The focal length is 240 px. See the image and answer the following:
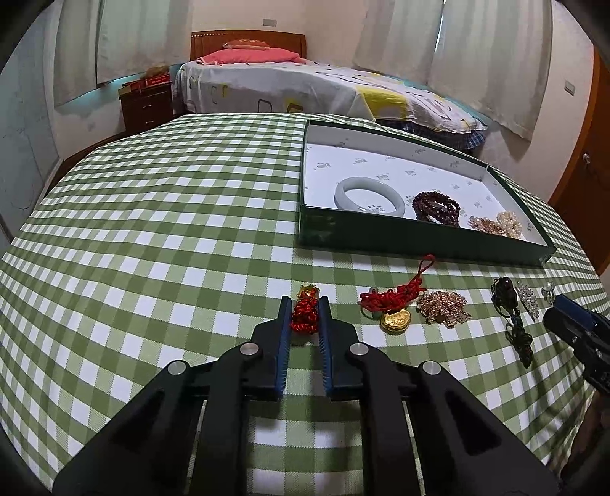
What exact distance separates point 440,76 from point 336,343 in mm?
2014

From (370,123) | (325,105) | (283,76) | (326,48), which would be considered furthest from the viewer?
(326,48)

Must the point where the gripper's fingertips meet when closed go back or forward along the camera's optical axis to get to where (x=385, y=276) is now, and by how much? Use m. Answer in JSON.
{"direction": "forward", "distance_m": 0.031}

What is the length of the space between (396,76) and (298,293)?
2.098m

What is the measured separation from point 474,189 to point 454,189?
60 mm

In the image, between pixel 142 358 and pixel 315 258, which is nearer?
pixel 142 358

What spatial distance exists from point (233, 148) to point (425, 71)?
1.909 metres

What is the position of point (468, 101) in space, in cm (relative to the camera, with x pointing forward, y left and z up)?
(112.4, -115.8, 102.4)

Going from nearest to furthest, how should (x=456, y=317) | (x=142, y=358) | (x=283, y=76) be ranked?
1. (x=142, y=358)
2. (x=456, y=317)
3. (x=283, y=76)

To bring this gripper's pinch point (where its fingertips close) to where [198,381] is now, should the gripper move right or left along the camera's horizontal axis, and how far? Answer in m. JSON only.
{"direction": "left", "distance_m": 0.033}

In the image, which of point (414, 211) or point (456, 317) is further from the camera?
point (414, 211)

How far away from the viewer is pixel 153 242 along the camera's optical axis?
0.159m

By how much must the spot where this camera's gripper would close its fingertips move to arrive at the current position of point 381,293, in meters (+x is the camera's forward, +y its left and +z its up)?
(0.019, -0.051, 0.003)

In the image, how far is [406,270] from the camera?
0.167 metres

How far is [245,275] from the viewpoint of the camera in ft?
0.491

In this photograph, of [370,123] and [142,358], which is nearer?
[142,358]

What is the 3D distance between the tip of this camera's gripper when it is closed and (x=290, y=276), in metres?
0.029

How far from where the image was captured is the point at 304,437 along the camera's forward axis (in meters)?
0.085

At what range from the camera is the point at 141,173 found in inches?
9.10

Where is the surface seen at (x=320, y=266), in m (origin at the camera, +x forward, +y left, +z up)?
(0.162, -0.011, -0.014)

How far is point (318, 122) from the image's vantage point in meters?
0.294

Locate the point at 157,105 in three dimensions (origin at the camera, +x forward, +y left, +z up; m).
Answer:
(1.385, 1.212, 1.157)

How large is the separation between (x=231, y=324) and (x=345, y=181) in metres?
0.169

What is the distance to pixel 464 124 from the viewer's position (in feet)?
3.213

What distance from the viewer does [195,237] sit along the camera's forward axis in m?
0.167

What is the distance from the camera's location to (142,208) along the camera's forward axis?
0.184m

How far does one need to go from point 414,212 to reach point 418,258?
0.213 ft
